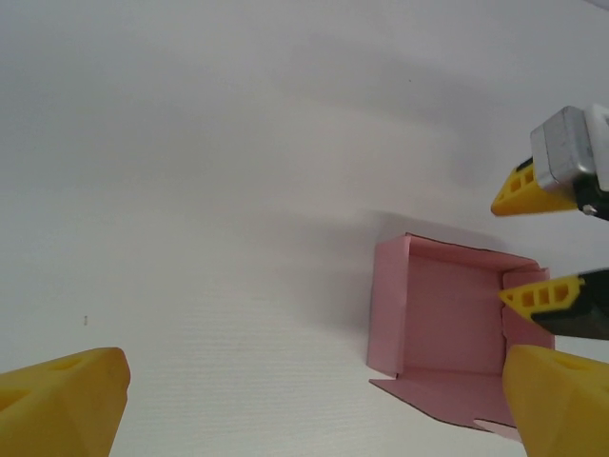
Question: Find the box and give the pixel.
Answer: [447, 324]

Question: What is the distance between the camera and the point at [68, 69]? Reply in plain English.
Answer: I'd estimate 26.9 cm.

